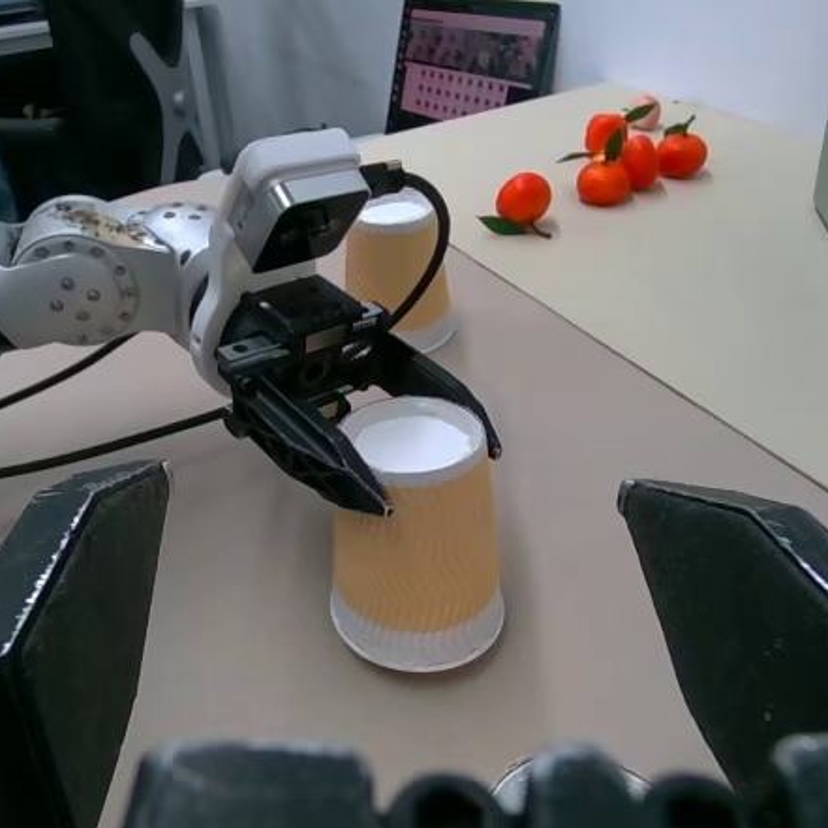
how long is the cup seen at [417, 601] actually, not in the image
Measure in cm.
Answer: around 10.4 centimeters
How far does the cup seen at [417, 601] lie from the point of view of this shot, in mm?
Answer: I'd estimate 272 millimeters.
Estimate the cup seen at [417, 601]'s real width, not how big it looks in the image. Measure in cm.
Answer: I'd put it at 6.1 centimeters.
